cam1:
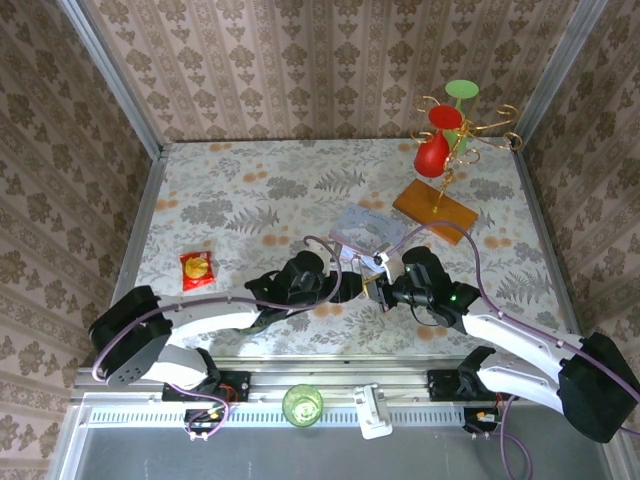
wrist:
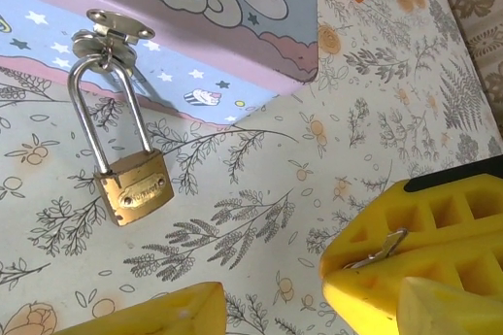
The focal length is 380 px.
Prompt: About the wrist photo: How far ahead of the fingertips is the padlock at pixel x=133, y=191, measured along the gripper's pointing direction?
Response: Close to 74 mm.

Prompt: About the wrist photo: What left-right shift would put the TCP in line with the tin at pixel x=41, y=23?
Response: 97 mm left, approximately.

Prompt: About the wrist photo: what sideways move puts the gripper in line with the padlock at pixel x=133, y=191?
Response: It comes to 78 mm left.

